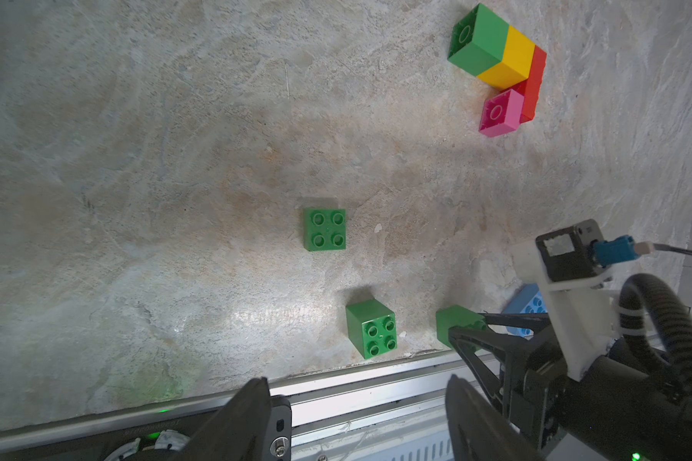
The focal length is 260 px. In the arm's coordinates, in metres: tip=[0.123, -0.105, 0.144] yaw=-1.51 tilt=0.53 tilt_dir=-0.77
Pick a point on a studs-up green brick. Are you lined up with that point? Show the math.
Studs-up green brick: pixel (324, 229)
Spot straight below the gripper: (294, 286)
Gap right in the image ≈ 0.022 m
Gap up in the image ≈ 0.047 m
Image right, in the arm's axes = (cos(yaw), sin(yaw)) = (cos(-1.51), sin(-1.51)) = (0.061, -0.998)
Image up, in the arm's axes = (-sin(yaw), cos(yaw)) = (0.998, 0.061)
Move = gap right * image right + gap up * image up = 0.022 * (0.061, -0.998) + 0.047 * (0.998, 0.061) = (0.048, -0.019) m
Target = tip + move = (0.123, -0.105) + (0.048, -0.019) = (0.171, -0.124) m
Length of the move = sqrt(0.048^2 + (-0.019)^2) = 0.052 m
Lined up (within 0.02 m)? 0.052 >= 0.02, so no
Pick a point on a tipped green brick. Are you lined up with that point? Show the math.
Tipped green brick: pixel (371, 333)
Spot straight below the gripper: (294, 286)
Gap right in the image ≈ 0.055 m
Gap up in the image ≈ -0.033 m
Image right, in the arm's axes = (cos(yaw), sin(yaw)) = (cos(-1.51), sin(-1.51)) = (0.061, -0.998)
Image up, in the arm's axes = (-sin(yaw), cos(yaw)) = (0.998, 0.061)
Move = gap right * image right + gap up * image up = 0.055 * (0.061, -0.998) + (-0.033) * (0.998, 0.061) = (-0.030, -0.057) m
Target = tip + move = (0.123, -0.105) + (-0.030, -0.057) = (0.093, -0.162) m
Length of the move = sqrt((-0.030)^2 + (-0.057)^2) = 0.064 m
Lined up (within 0.02 m)? 0.064 >= 0.02, so no
